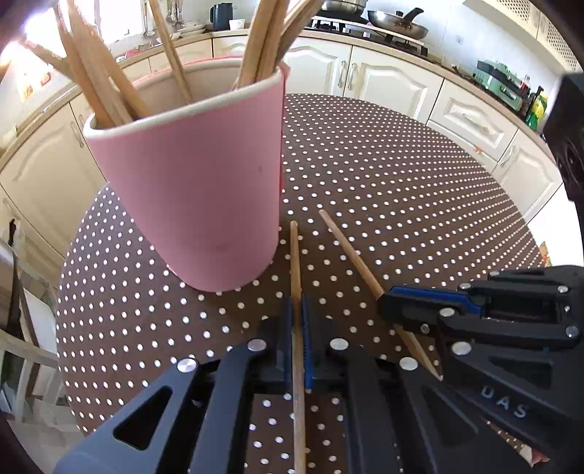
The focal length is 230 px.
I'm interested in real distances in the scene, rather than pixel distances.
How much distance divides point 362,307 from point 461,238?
4.90 inches

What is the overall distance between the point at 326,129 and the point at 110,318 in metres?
0.28

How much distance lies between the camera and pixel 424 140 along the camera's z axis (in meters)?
0.26

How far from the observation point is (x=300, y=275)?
0.14 metres

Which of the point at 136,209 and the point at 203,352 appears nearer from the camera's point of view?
the point at 136,209

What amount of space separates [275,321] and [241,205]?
53 mm

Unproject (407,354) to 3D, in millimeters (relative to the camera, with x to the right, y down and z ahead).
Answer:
(74, 72, 119)

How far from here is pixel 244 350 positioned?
0.07 metres

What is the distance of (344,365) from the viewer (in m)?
0.07

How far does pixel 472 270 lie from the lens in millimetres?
149

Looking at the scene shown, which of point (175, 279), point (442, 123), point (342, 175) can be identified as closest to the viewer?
point (175, 279)

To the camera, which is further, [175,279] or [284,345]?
[175,279]

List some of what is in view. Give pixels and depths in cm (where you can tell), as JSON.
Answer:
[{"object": "dark kettle", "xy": [221, 14]}, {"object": "frying pan", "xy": [396, 26]}, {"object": "wooden chopstick", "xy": [294, 247], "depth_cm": 15.2}, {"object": "green appliance", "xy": [499, 80]}, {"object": "pink cup", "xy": [197, 182], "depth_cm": 6.9}]

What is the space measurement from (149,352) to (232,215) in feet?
0.34

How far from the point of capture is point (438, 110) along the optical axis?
27.10 inches

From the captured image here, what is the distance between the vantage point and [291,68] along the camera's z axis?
2.733 ft

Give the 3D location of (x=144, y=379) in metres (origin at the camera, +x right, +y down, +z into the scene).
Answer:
(-0.093, 0.085, 0.096)

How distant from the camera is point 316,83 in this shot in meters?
0.86
